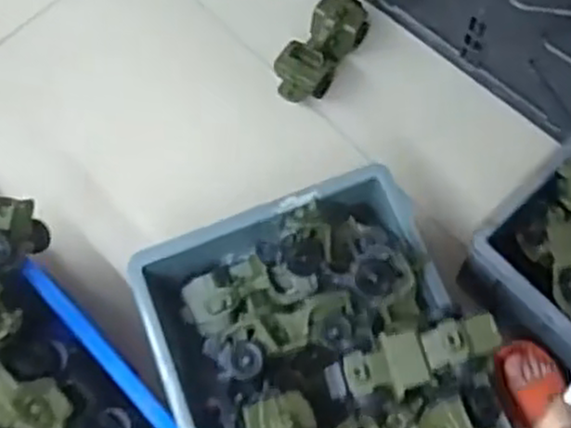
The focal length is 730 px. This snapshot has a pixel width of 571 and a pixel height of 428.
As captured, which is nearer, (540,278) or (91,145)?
(540,278)

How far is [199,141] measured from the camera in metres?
1.17

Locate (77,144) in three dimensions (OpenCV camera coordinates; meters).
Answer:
(-0.322, -0.108, 1.169)

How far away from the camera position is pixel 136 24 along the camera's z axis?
1.23 m

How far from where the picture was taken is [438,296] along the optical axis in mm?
887

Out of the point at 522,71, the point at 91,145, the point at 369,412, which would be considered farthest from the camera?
the point at 91,145

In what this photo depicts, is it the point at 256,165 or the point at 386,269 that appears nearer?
the point at 386,269

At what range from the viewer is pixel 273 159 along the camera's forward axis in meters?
1.15

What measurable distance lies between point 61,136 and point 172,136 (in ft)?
0.55

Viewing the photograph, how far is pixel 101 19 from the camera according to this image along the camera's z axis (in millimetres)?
1238

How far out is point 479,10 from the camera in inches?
40.49

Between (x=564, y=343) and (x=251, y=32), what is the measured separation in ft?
2.24

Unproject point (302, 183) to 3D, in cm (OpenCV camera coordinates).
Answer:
(2.7, -4.8, 114.3)

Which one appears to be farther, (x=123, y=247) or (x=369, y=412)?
(x=123, y=247)

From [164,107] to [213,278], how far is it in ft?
1.15

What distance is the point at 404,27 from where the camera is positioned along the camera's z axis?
46.51 inches

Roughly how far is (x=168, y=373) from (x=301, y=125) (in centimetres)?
44.6

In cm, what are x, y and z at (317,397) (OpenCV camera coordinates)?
(4.1, 23.4, 93.5)

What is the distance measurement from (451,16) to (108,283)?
0.66 meters

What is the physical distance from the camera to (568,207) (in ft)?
2.97

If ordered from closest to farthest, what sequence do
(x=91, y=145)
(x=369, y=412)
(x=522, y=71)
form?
(x=369, y=412), (x=522, y=71), (x=91, y=145)

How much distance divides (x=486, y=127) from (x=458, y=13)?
0.585 feet

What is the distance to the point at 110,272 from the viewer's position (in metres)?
1.15
